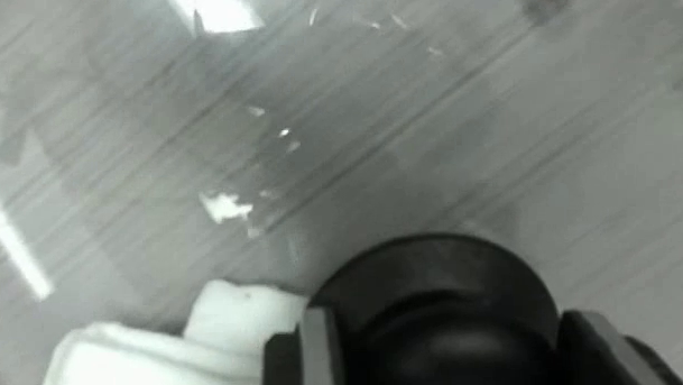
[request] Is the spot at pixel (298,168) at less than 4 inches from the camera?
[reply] no
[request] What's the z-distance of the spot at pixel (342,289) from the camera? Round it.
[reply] 7 inches
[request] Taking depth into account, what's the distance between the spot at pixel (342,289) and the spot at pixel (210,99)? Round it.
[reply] 2 inches
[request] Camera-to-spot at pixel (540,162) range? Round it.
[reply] 8 inches
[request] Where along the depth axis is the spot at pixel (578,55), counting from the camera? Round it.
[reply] 8 inches
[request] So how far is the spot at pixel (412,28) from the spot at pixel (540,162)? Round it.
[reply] 2 inches
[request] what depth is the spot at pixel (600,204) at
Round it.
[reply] 8 inches
